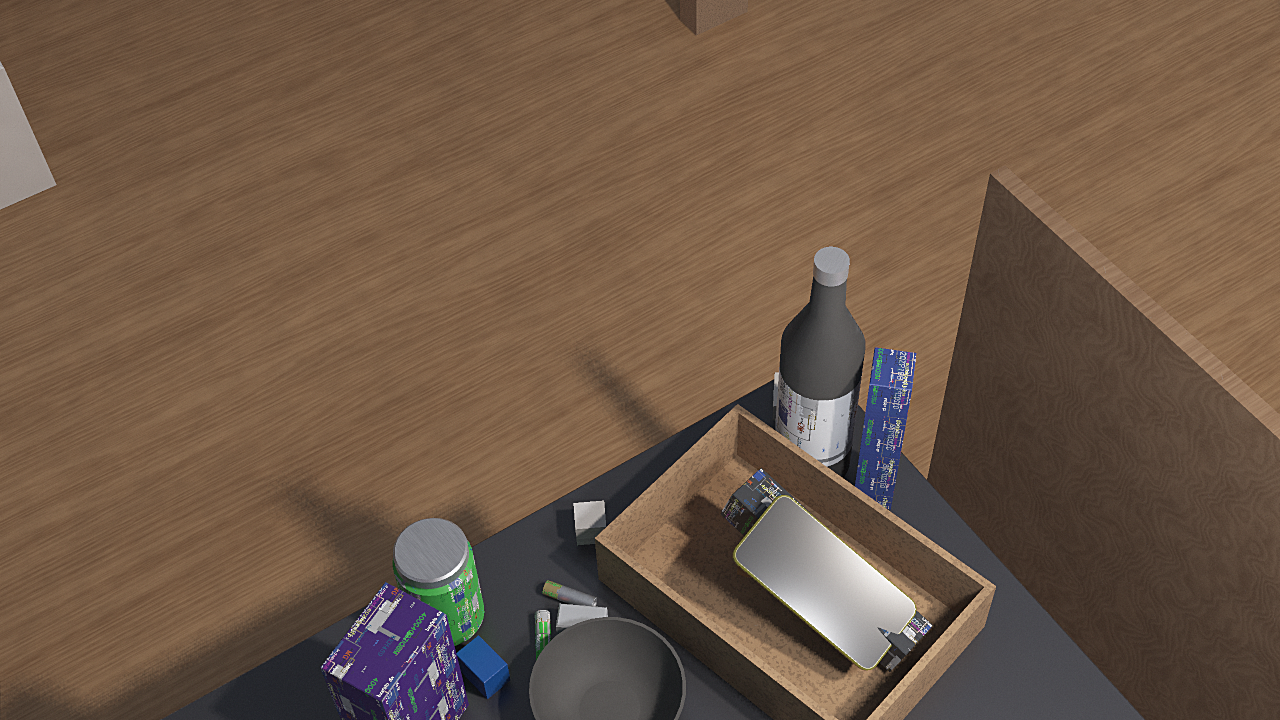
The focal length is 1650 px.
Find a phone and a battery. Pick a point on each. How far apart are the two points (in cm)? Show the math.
Phone: at (824, 582), depth: about 145.0 cm
Battery: at (568, 594), depth: about 153.2 cm
Gap across the image: about 23.0 cm
Depth gap = 153.2 - 145.0 = 8.2 cm
Straight-line distance = sqrt(gap across the image^2 + depth gap^2) = sqrt(23.0^2 + 8.2^2) = 24.4 cm
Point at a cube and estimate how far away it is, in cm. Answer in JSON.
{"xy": [589, 521], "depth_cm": 156.2}
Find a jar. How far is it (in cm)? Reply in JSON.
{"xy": [440, 573], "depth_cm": 142.5}
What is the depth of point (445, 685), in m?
1.410
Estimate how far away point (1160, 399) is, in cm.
160.3
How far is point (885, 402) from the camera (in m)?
1.460
